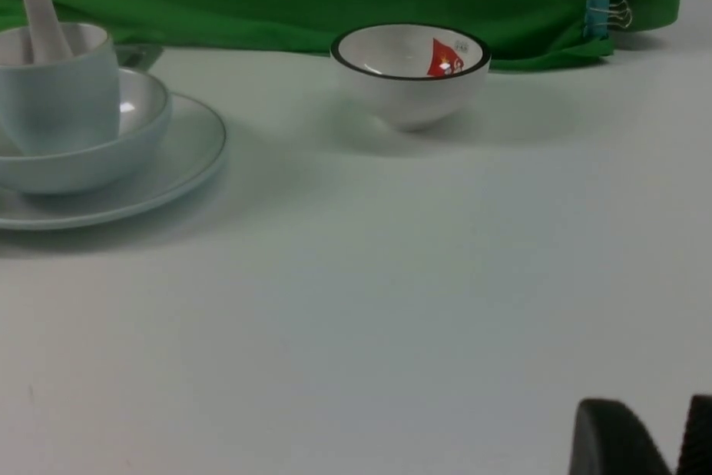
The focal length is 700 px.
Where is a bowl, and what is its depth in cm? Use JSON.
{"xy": [411, 64], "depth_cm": 54.5}
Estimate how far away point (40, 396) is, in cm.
29.9
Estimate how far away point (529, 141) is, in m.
0.509
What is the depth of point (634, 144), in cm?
51.2
